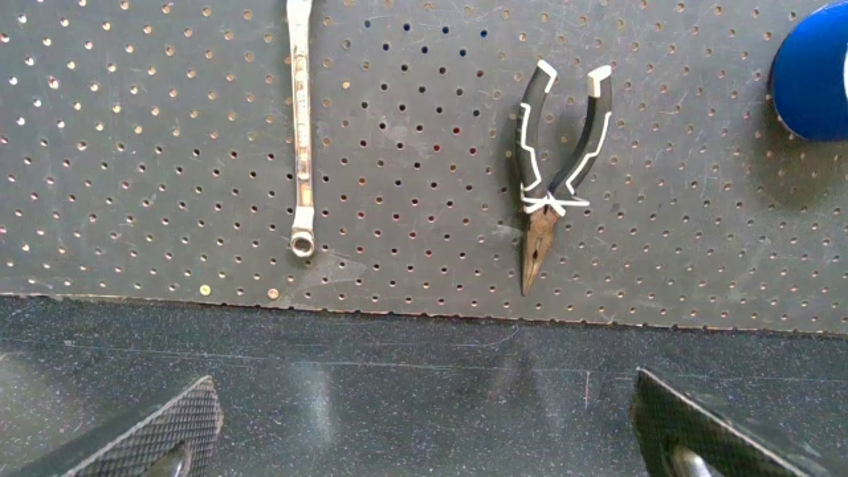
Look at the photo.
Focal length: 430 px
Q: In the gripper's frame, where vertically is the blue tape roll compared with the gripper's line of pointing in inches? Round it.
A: Target offset 2 in up.
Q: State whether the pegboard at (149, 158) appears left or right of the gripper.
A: Left for the pegboard.
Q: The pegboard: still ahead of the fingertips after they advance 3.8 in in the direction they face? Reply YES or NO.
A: YES.
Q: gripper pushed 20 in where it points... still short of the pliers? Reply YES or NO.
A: NO.
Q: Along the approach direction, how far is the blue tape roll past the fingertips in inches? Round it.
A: About 9 in.
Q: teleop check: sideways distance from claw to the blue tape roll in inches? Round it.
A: Just about 9 in right.
